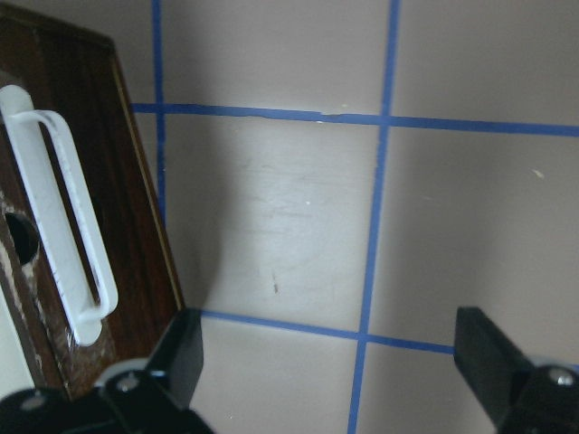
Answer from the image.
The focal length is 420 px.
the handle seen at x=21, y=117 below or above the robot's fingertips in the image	above
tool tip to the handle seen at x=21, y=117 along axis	15.6 cm
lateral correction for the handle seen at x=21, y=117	21.1 cm to the left
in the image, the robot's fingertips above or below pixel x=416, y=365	above
